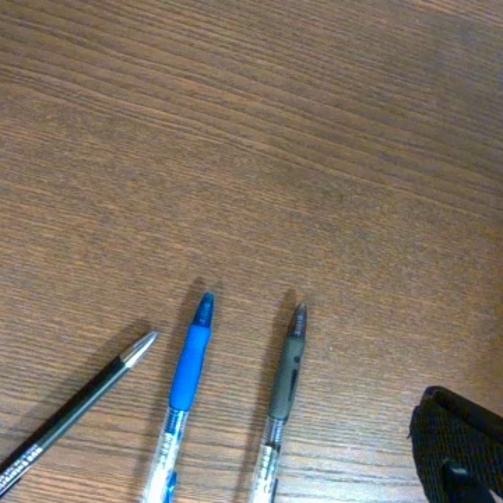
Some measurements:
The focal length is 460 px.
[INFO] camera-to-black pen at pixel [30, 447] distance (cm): 20.8
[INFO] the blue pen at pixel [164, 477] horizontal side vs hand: left
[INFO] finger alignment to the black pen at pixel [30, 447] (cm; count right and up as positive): (-7.8, -10.0)
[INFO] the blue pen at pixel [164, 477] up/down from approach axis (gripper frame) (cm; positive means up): -12.0
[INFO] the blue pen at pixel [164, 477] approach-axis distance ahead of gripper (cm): 7.7
